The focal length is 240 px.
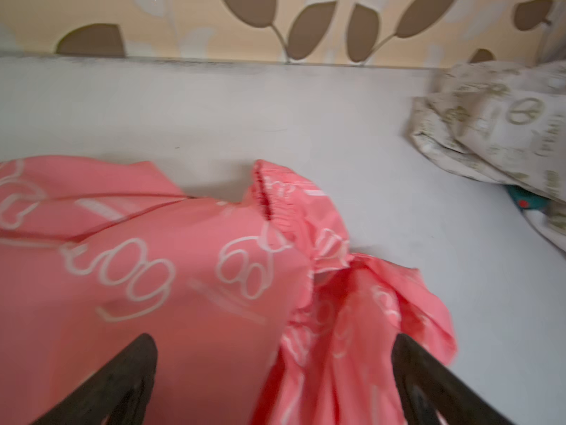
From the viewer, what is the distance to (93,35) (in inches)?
13.39

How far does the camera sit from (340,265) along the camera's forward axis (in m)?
0.211

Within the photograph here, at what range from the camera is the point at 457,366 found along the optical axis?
0.245m

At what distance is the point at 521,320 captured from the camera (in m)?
0.283

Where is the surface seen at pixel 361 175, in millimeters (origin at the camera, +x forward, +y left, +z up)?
(338, -110, 49)

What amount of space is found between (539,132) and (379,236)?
0.229m

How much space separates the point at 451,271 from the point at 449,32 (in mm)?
454

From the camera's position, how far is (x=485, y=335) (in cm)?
26.6

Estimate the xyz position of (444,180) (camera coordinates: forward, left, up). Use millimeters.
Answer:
(366, -244, 45)

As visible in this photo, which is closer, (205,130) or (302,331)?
(302,331)

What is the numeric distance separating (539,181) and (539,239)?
3.43 inches

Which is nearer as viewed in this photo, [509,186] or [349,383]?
[349,383]

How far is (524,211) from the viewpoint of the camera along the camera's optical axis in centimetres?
36.0

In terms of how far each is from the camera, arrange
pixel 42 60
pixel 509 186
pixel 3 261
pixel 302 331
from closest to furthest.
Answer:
pixel 3 261 → pixel 302 331 → pixel 42 60 → pixel 509 186

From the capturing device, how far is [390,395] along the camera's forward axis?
0.153 meters

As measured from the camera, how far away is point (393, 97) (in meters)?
0.442

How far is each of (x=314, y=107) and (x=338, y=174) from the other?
0.126 metres

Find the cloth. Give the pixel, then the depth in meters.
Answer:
(120,275), 0.148 meters
